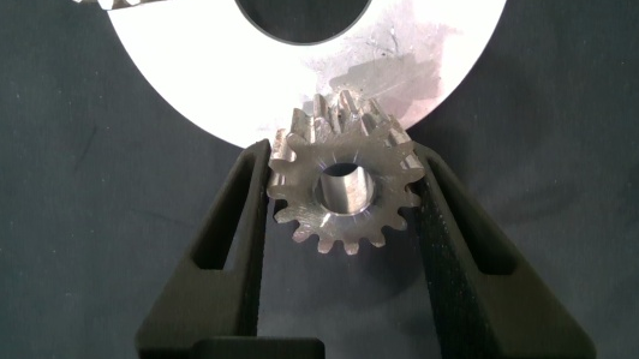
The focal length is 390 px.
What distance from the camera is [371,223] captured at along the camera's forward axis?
4.35 inches

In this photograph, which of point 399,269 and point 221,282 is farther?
point 399,269

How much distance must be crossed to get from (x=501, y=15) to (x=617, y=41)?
0.151ft

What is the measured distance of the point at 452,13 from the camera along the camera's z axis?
133 mm

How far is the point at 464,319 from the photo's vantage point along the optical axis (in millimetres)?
79

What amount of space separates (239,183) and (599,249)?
18.0 cm

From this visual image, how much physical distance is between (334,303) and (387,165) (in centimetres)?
11.9

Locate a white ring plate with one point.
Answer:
(425, 48)

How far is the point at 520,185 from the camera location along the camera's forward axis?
0.171 meters

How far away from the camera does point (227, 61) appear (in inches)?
5.46

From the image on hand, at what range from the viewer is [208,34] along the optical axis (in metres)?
0.135

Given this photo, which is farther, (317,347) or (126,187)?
(126,187)

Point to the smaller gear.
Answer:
(340, 185)

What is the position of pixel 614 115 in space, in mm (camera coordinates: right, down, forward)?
(118, -26, 158)

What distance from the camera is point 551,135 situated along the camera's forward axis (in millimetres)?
161

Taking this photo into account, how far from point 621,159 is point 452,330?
133 millimetres

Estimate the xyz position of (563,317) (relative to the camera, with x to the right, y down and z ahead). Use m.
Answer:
(0.043, 0.024, 0.070)

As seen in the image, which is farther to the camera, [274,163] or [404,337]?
[404,337]

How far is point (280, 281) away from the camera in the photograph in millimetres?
193
